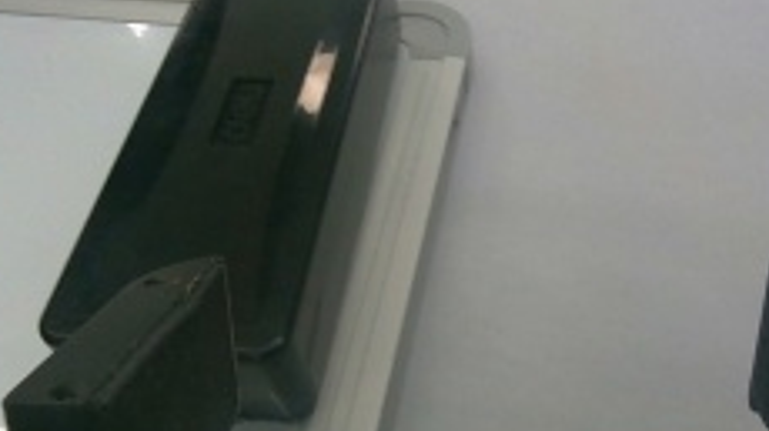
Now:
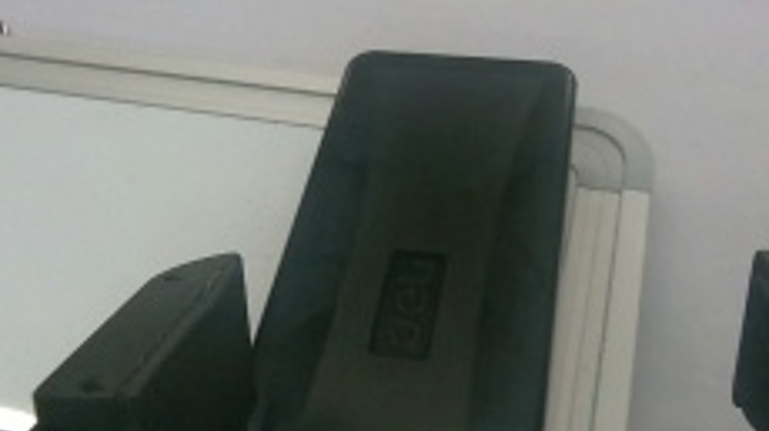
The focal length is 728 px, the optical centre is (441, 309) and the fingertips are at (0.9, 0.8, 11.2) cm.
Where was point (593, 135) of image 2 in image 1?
[420, 19]
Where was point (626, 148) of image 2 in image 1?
[448, 25]
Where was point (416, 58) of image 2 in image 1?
out of view
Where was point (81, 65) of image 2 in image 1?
out of view
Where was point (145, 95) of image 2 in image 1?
[57, 9]
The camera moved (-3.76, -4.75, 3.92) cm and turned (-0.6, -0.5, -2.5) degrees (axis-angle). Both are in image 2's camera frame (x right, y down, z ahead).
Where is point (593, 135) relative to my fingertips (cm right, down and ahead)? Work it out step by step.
Match in image 1: (420, 19)
Lens distortion: small
Corrected for the turn = (420, 19) rotated by (0.6, 0.5, 2.5) degrees = (439, 10)
Disparity in x = 439 - 593 = -154 px
Pixels from centre = 439 - 441 = -2 px
Depth = (focal length * move right - pixels from centre * move ahead) / disparity = (728 * (-3.76) - (-2) * 3.92) / (-154) = (-2737.28 - (-7.84)) / (-154) = -2729.44 / (-154) = 17.7 cm
Right of the camera = (x - centre x) * depth / focal length = (593 - 441) * 17.7 / 728 = 3.7 cm
Down from the camera = (y - centre y) * depth / focal length = (135 - 309) * 17.7 / 728 = -4.2 cm
From the fingertips = (right, down, depth) - fingertips = (3.7, -4.2, 17.7) - (0.9, 0.8, 11.2) = (2.8, -5.0, 6.5) cm
Is that point where the fingertips would close? no
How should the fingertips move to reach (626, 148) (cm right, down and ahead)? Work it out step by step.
Match in image 1: (448, 25)
Lens distortion: small
Corrected for the turn = (448, 25) rotated by (0.6, 0.5, 2.5) degrees = (467, 17)
Disparity in x = 467 - 626 = -159 px
Pixels from centre = 467 - 441 = 26 px
Depth = (focal length * move right - pixels from centre * move ahead) / disparity = (728 * (-3.76) - 26 * 3.92) / (-159) = (-2737.28 - 101.92) / (-159) = -2839.2 / (-159) = 17.9 cm
Right of the camera = (x - centre x) * depth / focal length = (626 - 441) * 17.9 / 728 = 4.5 cm
Down from the camera = (y - centre y) * depth / focal length = (148 - 309) * 17.9 / 728 = -4.0 cm
From the fingertips = (right, down, depth) - fingertips = (4.5, -4.0, 17.9) - (0.9, 0.8, 11.2) = (3.6, -4.8, 6.7) cm
Is that point where the fingertips would close? no
